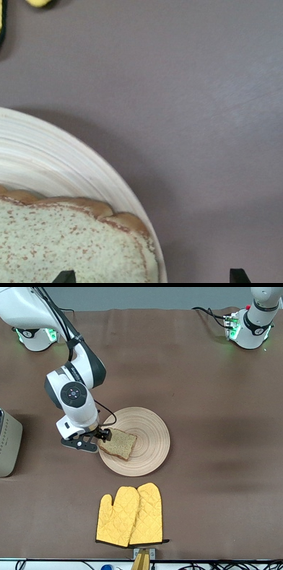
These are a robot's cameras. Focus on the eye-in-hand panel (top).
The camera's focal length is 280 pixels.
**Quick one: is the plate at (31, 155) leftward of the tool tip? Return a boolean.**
true

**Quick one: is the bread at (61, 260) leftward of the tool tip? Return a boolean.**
true

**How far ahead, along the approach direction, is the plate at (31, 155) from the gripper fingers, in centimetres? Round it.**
5 cm

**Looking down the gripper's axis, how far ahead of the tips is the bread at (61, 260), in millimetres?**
31 mm

